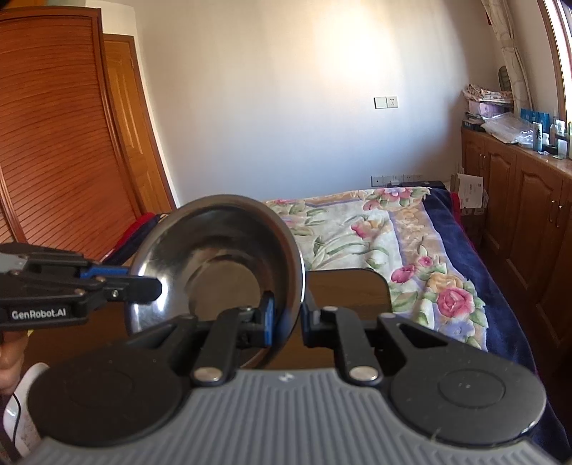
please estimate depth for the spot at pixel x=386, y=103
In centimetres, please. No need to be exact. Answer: The spot at pixel x=386, y=103 sits about 163 centimetres away.
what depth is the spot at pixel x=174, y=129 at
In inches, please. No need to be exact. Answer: About 80 inches from the camera.
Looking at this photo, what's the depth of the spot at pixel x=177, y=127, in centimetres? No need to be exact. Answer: Maybe 203 centimetres.
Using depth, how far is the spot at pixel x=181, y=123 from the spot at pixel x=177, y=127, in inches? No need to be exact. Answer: ~2 inches
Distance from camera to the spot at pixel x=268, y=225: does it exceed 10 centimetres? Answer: yes
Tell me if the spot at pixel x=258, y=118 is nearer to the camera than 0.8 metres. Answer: no
